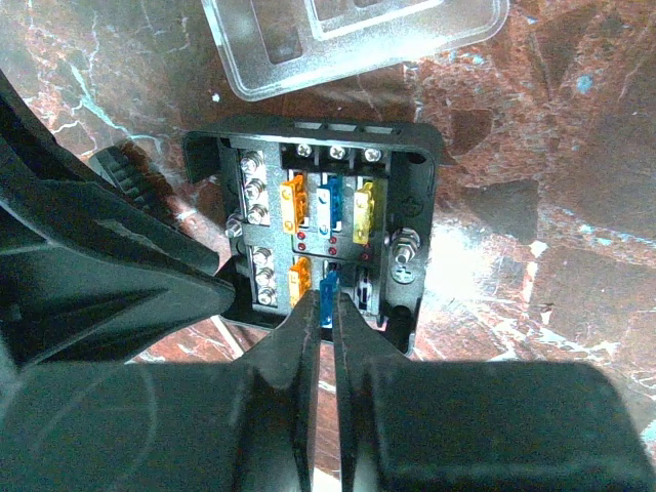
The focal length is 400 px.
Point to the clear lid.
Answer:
[349,47]

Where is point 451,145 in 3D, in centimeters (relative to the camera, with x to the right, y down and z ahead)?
(4.3, -3.7, 14.4)

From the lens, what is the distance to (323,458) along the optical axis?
9.6 cm

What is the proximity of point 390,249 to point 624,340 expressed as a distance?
0.335 feet

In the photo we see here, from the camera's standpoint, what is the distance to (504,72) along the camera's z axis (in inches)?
5.03

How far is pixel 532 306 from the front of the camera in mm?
165

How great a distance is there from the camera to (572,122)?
12.9 cm

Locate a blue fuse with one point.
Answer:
(328,293)

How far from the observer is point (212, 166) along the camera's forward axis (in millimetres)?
152

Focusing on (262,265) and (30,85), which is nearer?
(262,265)

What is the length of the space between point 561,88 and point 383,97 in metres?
0.056

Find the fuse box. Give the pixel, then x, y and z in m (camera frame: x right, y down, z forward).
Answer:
(415, 195), at (0.030, -0.019, 0.142)

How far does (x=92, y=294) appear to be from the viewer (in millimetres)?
124

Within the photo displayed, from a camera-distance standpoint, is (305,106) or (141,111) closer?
(305,106)

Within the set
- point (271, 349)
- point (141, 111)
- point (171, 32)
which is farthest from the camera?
point (141, 111)

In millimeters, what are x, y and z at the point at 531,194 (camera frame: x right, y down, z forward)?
(72, -20, 143)

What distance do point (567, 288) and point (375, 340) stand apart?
10.4 centimetres

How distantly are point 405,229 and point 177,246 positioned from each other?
0.305 ft

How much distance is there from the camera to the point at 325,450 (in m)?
0.096

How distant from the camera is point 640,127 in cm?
12.4
